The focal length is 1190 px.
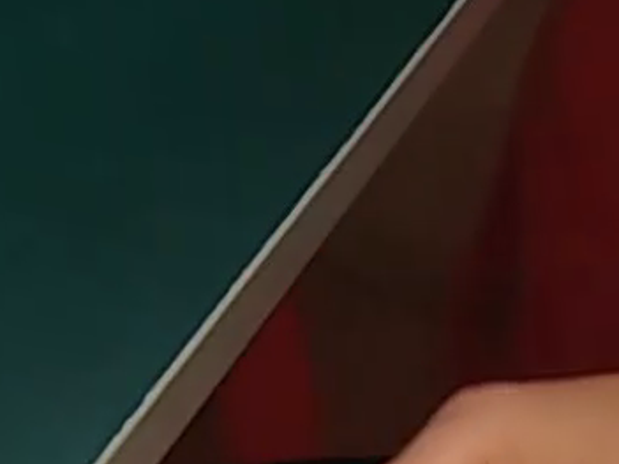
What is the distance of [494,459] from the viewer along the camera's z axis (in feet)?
0.797

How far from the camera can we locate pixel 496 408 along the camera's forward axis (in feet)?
0.820

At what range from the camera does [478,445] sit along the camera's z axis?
24.5 cm

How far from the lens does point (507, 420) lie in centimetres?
24.8

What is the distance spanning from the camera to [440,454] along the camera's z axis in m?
0.246

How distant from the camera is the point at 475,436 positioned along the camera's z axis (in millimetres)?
246

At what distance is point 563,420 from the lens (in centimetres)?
24.7

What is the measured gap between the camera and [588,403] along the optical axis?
25.0 centimetres

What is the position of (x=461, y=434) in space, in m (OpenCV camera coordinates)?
(0.032, 0.043, 0.247)

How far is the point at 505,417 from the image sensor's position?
0.816ft
